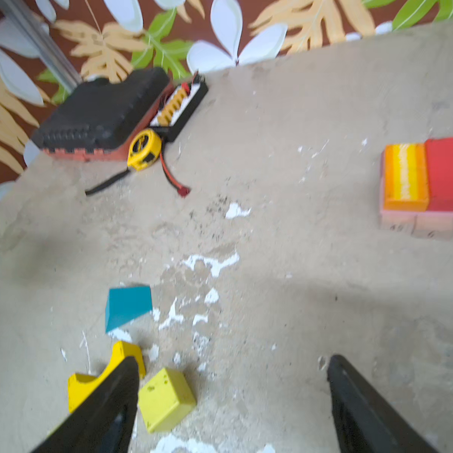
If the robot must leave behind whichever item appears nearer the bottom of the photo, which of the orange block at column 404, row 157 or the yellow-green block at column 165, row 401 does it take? The orange block
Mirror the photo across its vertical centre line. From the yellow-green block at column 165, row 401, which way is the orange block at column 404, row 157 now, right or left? Left
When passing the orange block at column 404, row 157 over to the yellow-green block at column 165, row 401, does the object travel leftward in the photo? Yes
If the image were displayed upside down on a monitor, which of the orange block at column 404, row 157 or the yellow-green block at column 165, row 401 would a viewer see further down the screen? The orange block
